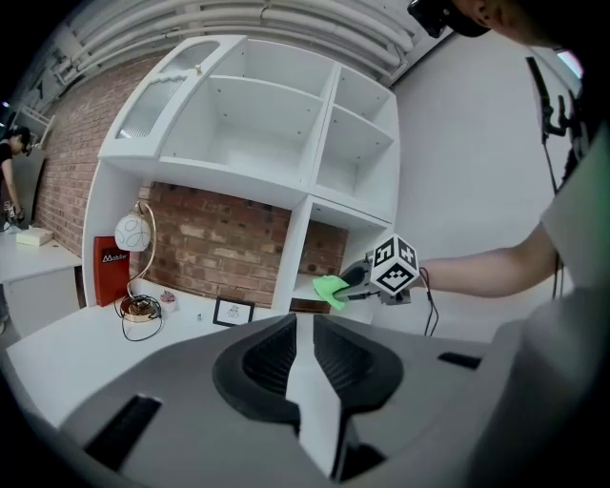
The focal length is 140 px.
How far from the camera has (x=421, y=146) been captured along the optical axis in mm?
618

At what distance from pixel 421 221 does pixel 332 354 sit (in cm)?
80.3

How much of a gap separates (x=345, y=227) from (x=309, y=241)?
180 millimetres

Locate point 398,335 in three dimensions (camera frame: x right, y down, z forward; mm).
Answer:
(50, 49, 61)

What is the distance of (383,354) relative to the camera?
0.048 meters

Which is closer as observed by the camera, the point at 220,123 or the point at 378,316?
the point at 220,123

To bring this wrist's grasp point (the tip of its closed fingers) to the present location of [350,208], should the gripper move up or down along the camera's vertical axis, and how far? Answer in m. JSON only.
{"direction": "up", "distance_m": 0.149}

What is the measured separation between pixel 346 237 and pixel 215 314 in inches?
26.80

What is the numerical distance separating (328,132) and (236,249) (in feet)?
2.005

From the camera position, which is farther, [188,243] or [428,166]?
[428,166]

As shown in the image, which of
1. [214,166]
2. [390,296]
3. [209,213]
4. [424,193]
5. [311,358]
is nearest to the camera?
[390,296]

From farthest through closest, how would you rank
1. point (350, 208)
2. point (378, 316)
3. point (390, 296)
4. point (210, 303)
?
1. point (378, 316)
2. point (210, 303)
3. point (350, 208)
4. point (390, 296)

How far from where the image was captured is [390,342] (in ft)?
0.182

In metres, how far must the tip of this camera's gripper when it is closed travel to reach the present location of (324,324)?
0.018

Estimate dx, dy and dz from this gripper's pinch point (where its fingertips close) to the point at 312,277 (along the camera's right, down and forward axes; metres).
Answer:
(0.020, 0.084, 0.453)

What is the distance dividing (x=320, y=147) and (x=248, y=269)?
544 millimetres

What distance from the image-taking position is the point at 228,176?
1.053ft

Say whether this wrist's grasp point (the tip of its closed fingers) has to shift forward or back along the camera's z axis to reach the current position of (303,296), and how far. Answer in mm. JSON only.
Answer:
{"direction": "forward", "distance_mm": 246}

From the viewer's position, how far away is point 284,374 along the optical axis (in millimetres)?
80

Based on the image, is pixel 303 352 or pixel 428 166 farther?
pixel 428 166

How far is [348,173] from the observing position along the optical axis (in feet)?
2.082

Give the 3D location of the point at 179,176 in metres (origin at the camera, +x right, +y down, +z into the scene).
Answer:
(-0.402, -0.214, 0.351)

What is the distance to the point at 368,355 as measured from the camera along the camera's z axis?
0.052 m

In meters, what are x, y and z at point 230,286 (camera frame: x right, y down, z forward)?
(-0.336, 0.194, 0.591)

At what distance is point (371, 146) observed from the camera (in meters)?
0.488

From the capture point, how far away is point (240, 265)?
59.9cm

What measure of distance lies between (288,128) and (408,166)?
29.18 inches
